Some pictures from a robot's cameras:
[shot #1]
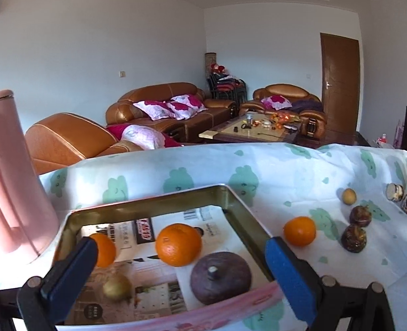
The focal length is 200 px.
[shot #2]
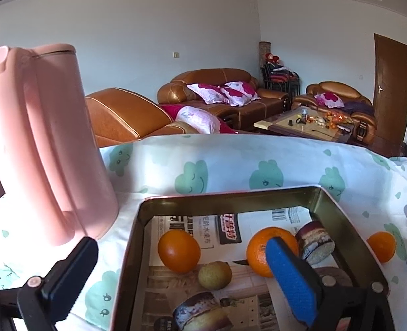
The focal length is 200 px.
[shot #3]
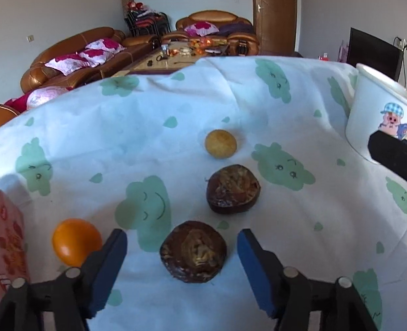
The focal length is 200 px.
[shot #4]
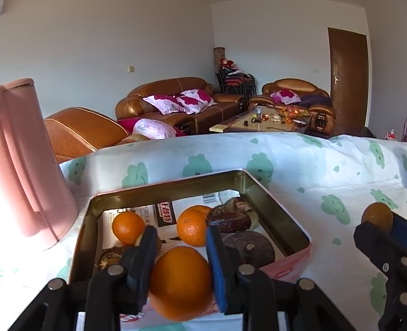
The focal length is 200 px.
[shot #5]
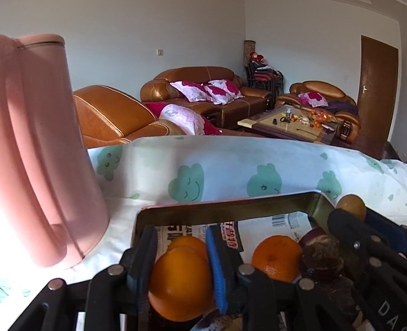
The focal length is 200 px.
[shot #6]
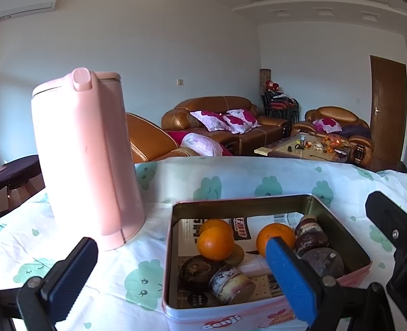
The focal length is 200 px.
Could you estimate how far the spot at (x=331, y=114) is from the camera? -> roughly 3.269 m
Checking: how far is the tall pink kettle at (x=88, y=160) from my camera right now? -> roughly 0.141 m
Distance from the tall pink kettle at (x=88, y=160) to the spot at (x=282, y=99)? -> roughly 4.273 m
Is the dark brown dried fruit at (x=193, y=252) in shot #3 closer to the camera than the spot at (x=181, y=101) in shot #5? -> yep
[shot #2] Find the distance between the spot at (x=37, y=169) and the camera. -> roughly 0.095 m
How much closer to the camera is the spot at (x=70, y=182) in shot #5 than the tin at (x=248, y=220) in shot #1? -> 0.054 m
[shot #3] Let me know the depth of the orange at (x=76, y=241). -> roughly 0.101 m
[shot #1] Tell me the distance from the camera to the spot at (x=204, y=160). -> roughly 0.303 m
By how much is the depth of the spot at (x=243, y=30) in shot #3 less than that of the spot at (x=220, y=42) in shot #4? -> 1.367 m
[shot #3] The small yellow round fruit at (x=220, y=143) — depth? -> roughly 0.177 m
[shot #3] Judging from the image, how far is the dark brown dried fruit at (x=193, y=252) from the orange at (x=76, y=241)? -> roughly 0.074 m
